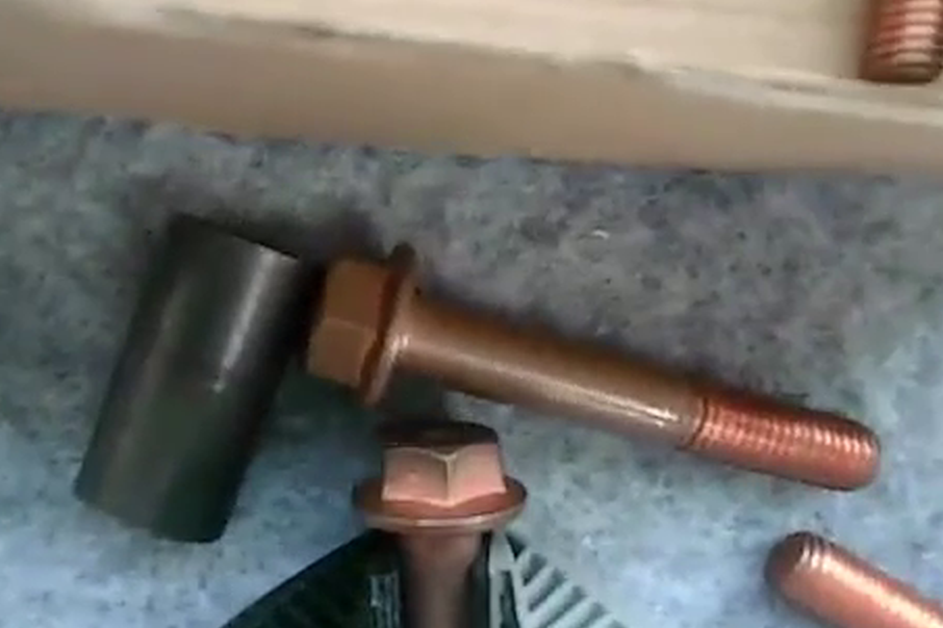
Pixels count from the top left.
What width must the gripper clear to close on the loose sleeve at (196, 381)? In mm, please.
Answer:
16 mm
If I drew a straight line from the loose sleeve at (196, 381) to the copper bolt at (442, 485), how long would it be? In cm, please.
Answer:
2.8 cm
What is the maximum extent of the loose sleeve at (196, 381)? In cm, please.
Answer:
3.3 cm
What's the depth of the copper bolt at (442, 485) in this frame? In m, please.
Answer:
0.100 m
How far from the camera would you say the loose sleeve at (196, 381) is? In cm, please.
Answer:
10.0 cm
